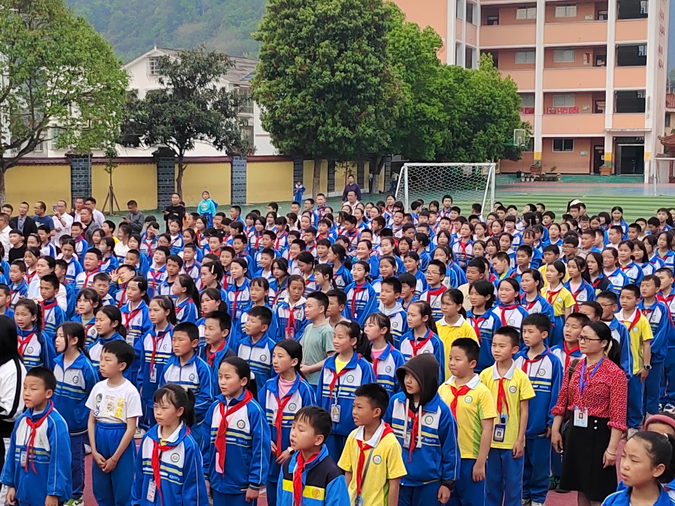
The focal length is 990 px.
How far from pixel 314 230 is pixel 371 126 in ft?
58.5

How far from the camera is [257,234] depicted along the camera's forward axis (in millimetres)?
15951

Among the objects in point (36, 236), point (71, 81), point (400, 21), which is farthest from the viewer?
point (400, 21)

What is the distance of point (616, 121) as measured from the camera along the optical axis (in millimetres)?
56449

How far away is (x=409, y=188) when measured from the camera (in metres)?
36.1

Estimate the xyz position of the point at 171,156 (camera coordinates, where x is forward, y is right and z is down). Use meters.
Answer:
(33.77, -5.70, -3.31)

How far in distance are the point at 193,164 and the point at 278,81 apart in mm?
4349

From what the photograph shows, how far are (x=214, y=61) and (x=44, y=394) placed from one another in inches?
1073

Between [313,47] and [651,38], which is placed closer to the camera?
[313,47]

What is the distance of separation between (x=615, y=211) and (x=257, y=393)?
1407 cm

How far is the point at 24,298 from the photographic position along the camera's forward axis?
27.4 feet

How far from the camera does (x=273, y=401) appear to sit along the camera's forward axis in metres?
6.78

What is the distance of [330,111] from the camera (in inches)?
1327

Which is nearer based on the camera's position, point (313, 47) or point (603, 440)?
point (603, 440)

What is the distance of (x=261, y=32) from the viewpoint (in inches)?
1325

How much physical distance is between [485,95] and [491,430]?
37018mm

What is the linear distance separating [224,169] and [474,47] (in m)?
26.4

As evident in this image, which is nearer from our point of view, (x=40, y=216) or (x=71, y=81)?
(x=40, y=216)

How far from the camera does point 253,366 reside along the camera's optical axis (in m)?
8.36

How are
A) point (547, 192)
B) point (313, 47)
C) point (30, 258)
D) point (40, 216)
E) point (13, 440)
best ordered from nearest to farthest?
point (13, 440)
point (30, 258)
point (40, 216)
point (313, 47)
point (547, 192)

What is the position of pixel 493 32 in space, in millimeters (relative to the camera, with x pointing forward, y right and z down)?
(58985, 9012, -12890)

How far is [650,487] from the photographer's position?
14.8 ft

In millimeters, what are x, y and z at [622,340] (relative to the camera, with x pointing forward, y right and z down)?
(9319, 2596, 799)
